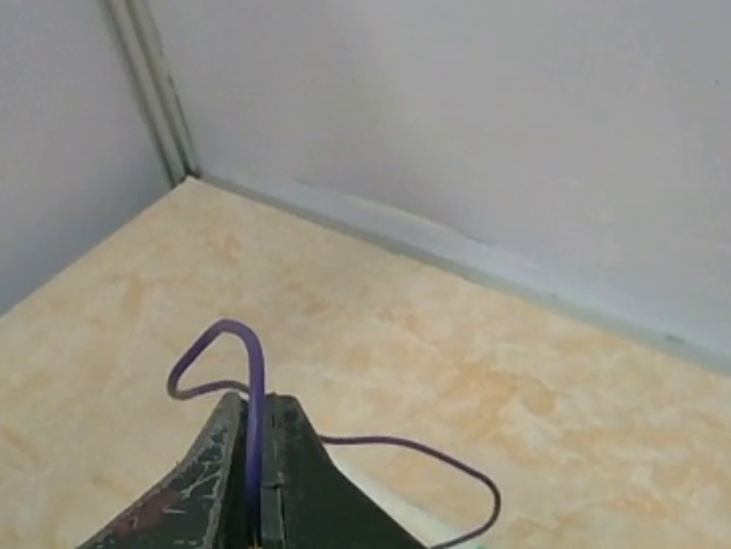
Would you say the point at [573, 387] is behind the point at [325, 267], depth-wise, from the camera's view?
A: No
B: Yes
Answer: A
Give me the depth of the point at [497, 269].
A: 45.4cm
B: 28.6cm
C: 72.0cm
D: 114.3cm
Answer: C
I want the one farther from the camera, the point at [307, 285] or the point at [243, 157].
A: the point at [307, 285]
B: the point at [243, 157]
Answer: B
What depth would a depth sensor at the camera report for the point at [87, 17]?
A: 52.6cm
B: 81.5cm
C: 126.2cm
D: 195.6cm
Answer: B
From the camera, how far is the point at [261, 237]?
A: 80.9cm
B: 153.8cm
C: 292.4cm
Answer: A
